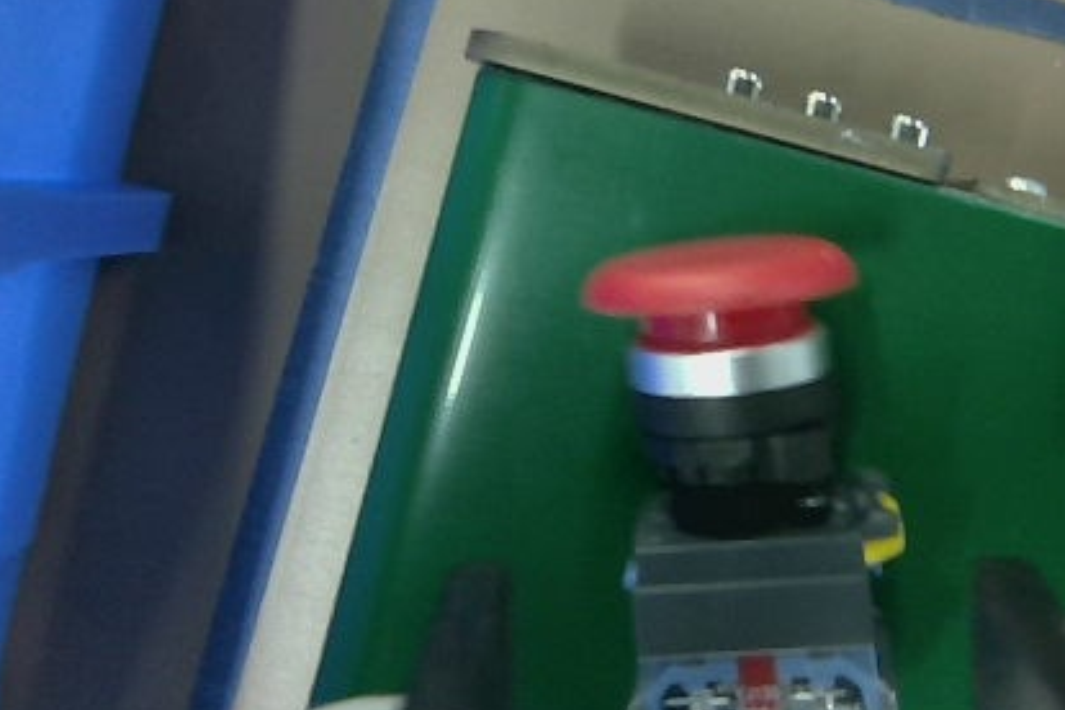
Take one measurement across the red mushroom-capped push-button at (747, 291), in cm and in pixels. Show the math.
True size ≈ 4.2 cm
Edge pixels: (588, 305), (854, 283)
Size in the image = √((854 - 588)² + (305 - 283)²) = 267 px
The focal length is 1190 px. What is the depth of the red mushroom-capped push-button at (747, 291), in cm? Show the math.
Distance from the camera = focal length × true size / size in the image = 1190 × 4.2 / 267 = 18.7 cm
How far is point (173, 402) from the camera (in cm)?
26.9
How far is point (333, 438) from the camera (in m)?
0.27
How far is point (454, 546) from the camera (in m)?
0.20
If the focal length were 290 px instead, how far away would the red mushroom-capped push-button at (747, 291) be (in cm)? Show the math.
Distance from the camera = focal length × true size / size in the image = 290 × 4.2 / 267 = 4.6 cm
